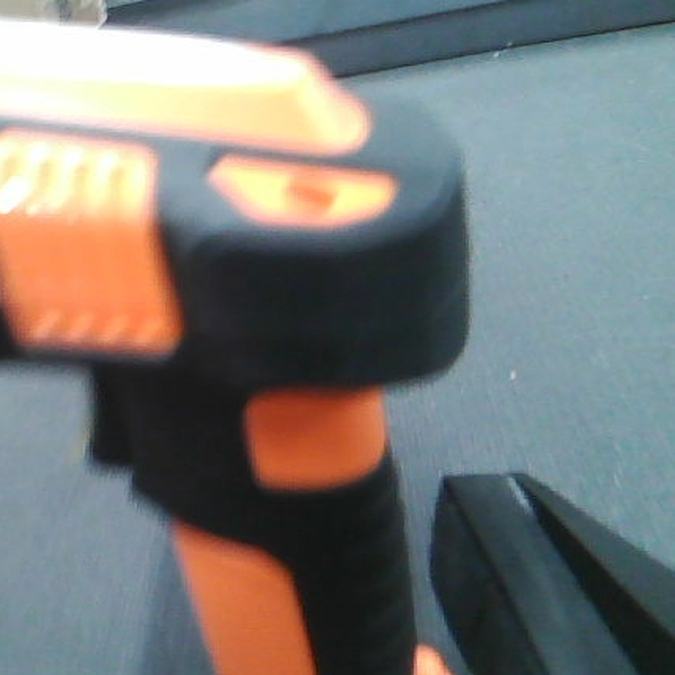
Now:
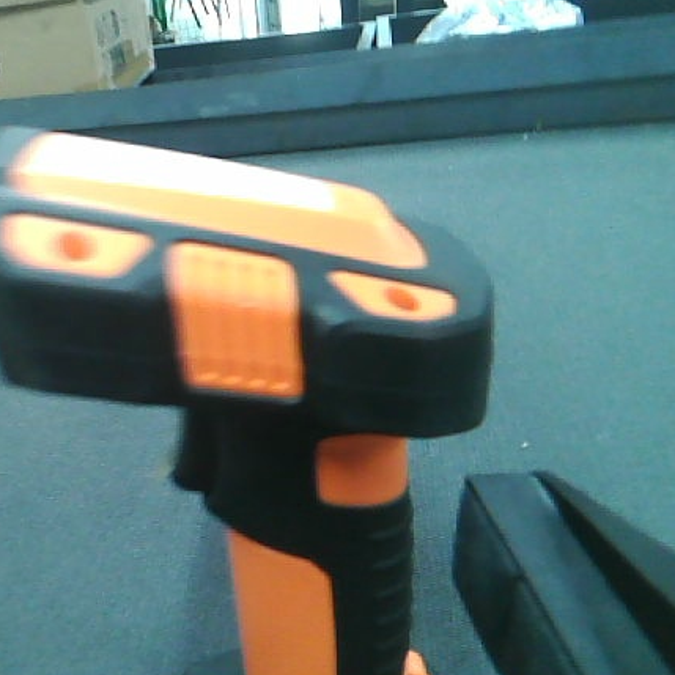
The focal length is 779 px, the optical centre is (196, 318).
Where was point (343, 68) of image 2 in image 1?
out of view
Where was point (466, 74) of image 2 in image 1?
out of view
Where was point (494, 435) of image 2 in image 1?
[481, 366]
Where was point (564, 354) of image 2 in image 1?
[550, 274]
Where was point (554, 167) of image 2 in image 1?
[529, 83]
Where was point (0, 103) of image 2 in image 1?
out of view
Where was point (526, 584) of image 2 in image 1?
on the gripper
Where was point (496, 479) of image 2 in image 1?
on the gripper
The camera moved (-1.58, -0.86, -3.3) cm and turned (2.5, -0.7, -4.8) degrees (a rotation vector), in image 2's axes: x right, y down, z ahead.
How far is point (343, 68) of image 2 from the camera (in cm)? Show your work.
Same point in image 1: out of view, so can't triangulate
Depth by eye ≈ 73.5 cm
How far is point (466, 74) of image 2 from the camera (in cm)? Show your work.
Same point in image 1: out of view, so can't triangulate
Depth by eye ≈ 71.4 cm
